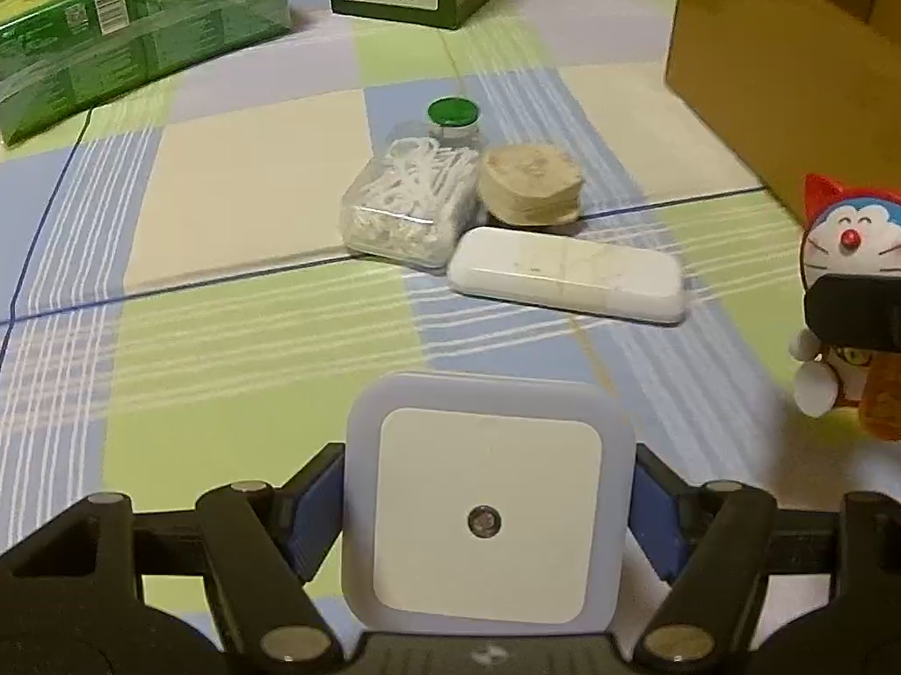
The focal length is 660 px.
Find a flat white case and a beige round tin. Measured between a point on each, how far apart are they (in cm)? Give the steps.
Flat white case: at (565, 287), depth: about 30.0 cm
Beige round tin: at (530, 182), depth: about 31.9 cm
Offset across the image: about 5.4 cm
Depth offset = 31.9 - 30.0 = 1.9 cm
Straight-line distance = sqrt(offset across the image^2 + depth offset^2) = sqrt(5.4^2 + 1.9^2) = 5.7 cm
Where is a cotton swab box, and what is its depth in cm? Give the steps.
Pixel: (410, 204)
Opposite edges: (350, 186), (475, 214)
Apparent size = sqrt((475 - 350)^2 + (214 - 186)^2) = 128 px
True size: about 6.5 cm
Distance = focal length * true size / apparent size = 660 * 6.5 / 128 = 33.5 cm
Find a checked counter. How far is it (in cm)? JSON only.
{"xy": [67, 371], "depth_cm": 26.8}
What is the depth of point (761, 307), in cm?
31.3
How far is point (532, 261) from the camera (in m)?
0.31
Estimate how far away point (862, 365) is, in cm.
16.7
